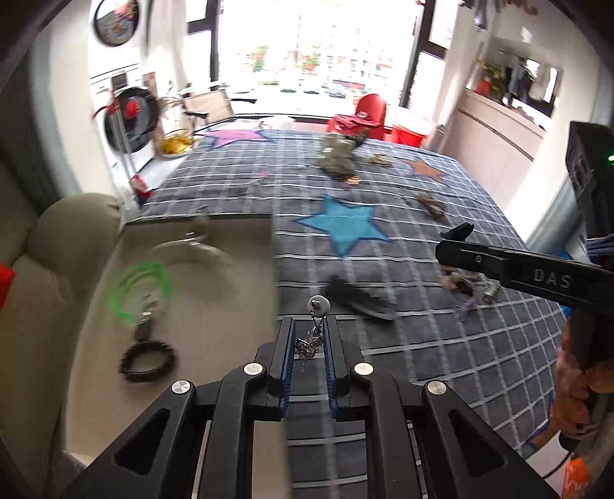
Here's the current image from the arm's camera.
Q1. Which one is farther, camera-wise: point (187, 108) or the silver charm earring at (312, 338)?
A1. point (187, 108)

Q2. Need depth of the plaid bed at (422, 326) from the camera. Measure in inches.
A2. 9.1

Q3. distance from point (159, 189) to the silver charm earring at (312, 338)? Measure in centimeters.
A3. 39.0

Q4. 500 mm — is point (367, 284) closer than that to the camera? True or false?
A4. True.

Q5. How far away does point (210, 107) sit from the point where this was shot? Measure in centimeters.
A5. 132.2

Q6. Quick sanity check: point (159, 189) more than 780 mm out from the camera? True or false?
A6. False.

